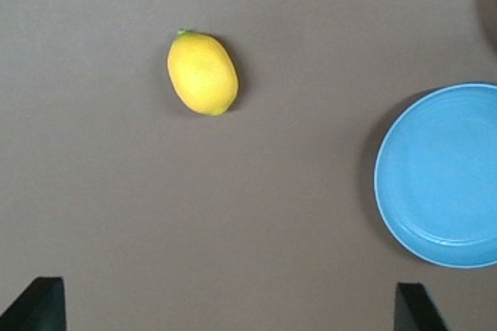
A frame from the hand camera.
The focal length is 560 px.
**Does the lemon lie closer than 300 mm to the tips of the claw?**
nope

